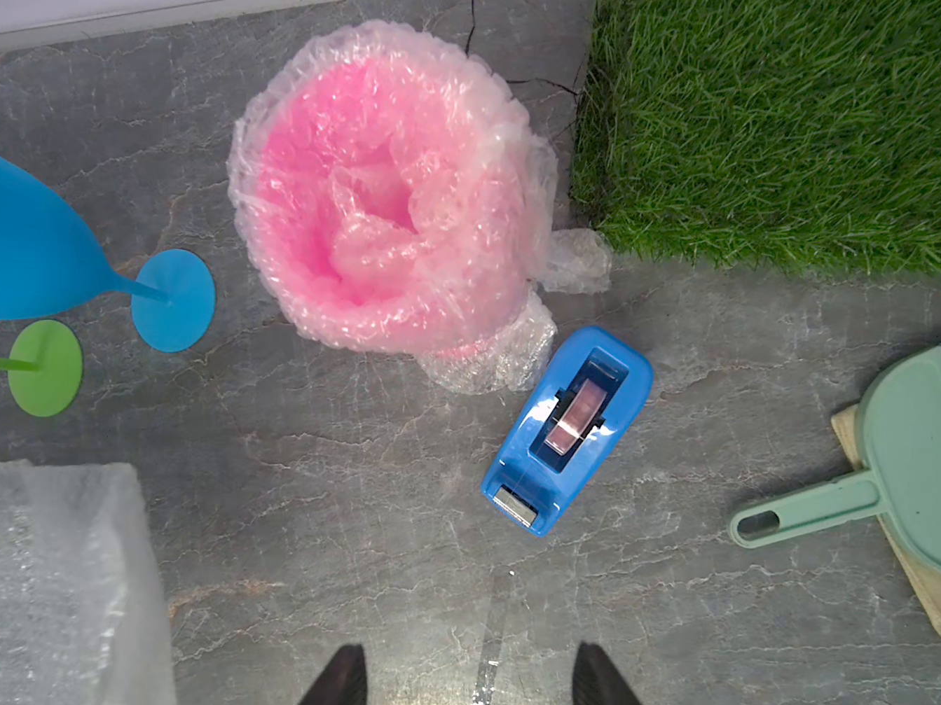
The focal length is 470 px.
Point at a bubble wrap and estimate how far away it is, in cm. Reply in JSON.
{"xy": [393, 176], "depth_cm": 18.0}
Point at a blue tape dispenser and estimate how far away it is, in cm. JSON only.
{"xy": [589, 398], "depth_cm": 25.1}
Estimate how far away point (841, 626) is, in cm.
27.4
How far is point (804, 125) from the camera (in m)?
0.244
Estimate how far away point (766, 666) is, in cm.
28.1
